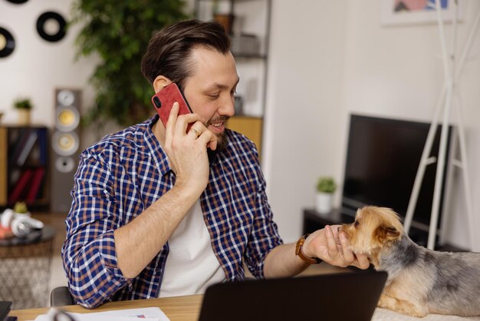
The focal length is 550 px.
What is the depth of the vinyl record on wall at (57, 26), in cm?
534.8
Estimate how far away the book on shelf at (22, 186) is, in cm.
509.4
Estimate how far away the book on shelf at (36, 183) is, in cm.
516.4
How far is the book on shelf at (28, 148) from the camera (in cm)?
506.6
